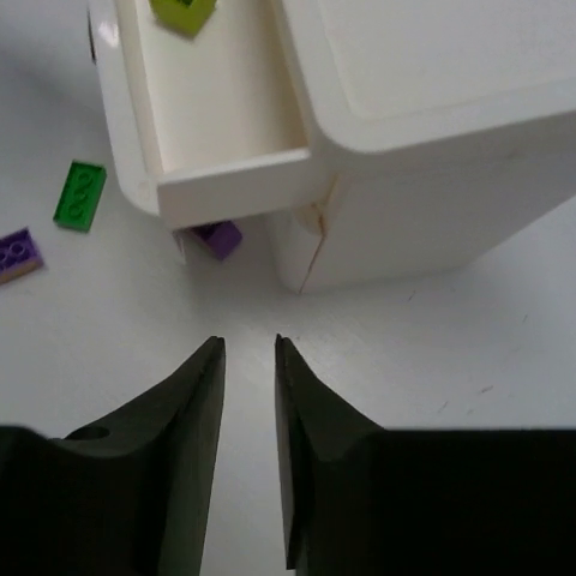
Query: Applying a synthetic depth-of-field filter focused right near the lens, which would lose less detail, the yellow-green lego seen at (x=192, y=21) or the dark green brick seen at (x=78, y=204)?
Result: the yellow-green lego
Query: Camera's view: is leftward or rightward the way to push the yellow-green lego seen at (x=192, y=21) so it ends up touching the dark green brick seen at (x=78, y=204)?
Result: leftward
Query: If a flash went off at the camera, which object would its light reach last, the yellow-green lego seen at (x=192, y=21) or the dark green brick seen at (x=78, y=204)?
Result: the dark green brick
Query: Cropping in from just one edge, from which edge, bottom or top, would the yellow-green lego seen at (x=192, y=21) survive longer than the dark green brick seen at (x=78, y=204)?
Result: bottom
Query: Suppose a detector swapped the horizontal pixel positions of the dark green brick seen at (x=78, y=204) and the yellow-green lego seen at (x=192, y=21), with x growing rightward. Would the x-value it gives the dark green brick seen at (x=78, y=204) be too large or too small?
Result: too large
